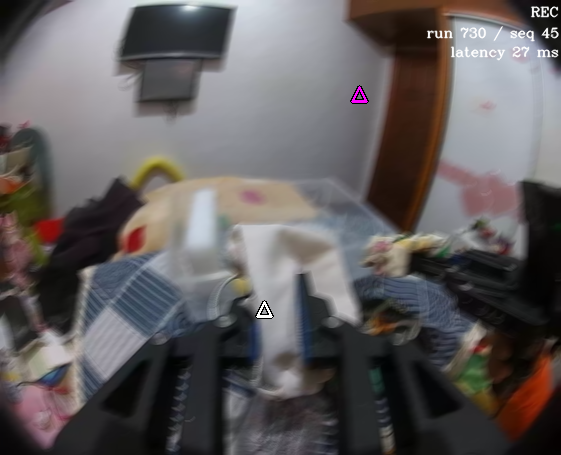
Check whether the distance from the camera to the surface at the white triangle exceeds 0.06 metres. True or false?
True.
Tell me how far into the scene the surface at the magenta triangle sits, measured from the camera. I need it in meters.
1.766 metres.
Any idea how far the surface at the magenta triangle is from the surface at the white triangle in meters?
2.306 metres.
